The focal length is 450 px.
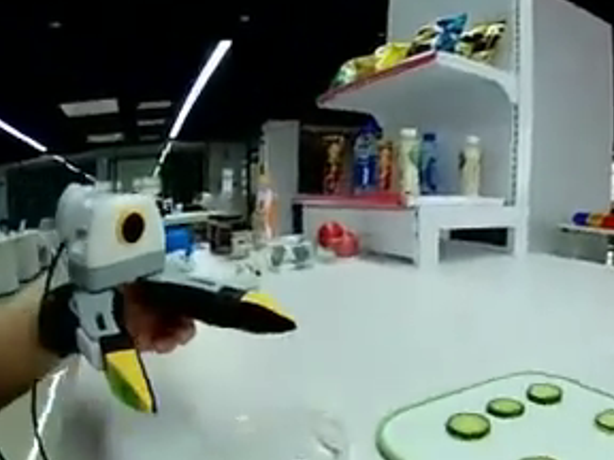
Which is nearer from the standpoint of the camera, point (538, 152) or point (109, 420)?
point (109, 420)

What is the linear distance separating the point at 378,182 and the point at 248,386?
0.996m

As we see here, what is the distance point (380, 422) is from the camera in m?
0.331

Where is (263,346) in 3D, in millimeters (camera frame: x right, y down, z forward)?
(-57, 140, 542)

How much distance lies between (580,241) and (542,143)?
77.0 centimetres

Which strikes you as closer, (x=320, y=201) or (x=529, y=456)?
(x=529, y=456)

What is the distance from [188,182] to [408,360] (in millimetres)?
6613

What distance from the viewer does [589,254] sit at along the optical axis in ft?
8.944

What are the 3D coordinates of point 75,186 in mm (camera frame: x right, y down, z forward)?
(-192, -43, 333)

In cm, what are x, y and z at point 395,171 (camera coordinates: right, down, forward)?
(25.0, -17.2, 128.1)

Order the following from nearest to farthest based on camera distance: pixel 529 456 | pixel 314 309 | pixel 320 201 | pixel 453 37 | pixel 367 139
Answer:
pixel 529 456, pixel 314 309, pixel 453 37, pixel 367 139, pixel 320 201

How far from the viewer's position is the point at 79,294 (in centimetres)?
31.6

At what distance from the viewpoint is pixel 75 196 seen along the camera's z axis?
1.060 ft

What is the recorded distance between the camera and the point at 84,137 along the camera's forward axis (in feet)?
20.794

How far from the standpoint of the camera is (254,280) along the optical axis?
0.862 metres

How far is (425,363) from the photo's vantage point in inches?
17.48

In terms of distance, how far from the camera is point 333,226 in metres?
1.196

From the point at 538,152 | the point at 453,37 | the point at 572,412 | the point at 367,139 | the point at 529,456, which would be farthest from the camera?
the point at 538,152

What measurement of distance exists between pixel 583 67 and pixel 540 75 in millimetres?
594

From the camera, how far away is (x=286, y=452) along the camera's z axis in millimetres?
300

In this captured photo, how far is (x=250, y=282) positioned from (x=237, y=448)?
1.776 feet

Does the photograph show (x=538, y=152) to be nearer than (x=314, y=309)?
No

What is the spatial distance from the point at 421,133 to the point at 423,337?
1.090 metres
